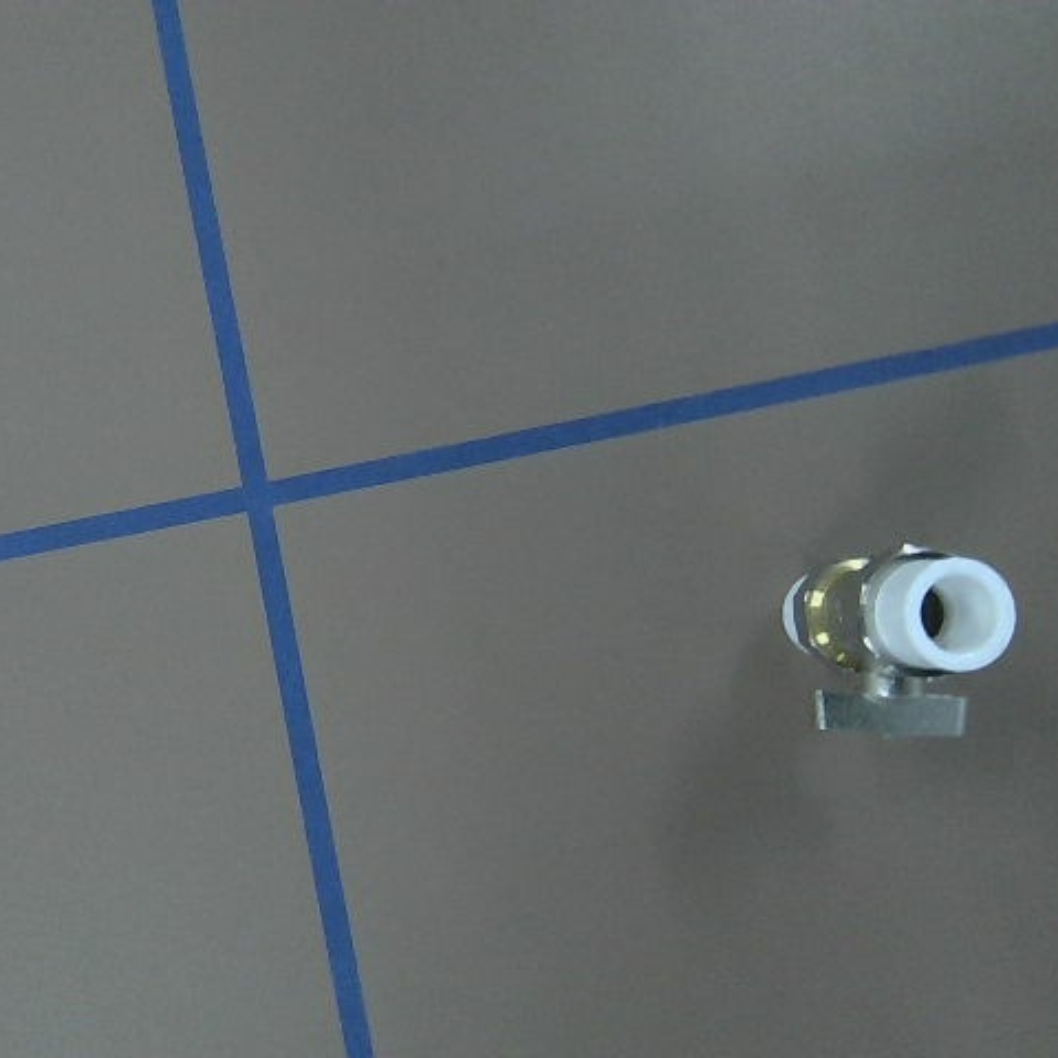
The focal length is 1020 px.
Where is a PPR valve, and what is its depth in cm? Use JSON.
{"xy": [900, 618], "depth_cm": 30.5}
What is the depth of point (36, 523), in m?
0.401
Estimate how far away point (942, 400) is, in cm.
40.0
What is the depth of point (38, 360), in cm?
40.5
